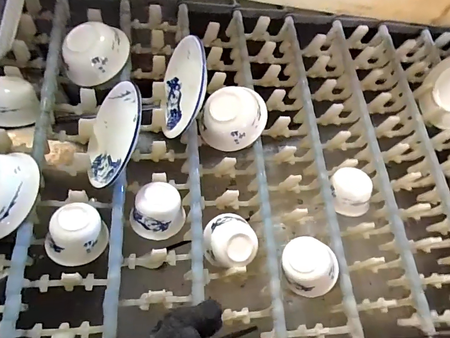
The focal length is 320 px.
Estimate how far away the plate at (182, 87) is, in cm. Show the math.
Edge pixels: (185, 37), (182, 133)
True span: about 14.5 cm
Span in the image = sqrt((185 - 182)^2 + (133 - 37)^2) = 96 px
Distance from the camera = focal length * true span / span in the image = 320 * 14.5 / 96 = 48.3 cm
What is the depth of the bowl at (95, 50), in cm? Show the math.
Edge pixels: (62, 54), (129, 54)
True span: about 10.7 cm
Span in the image = 129 - 62 = 67 px
Distance from the camera = focal length * true span / span in the image = 320 * 10.7 / 67 = 51.1 cm
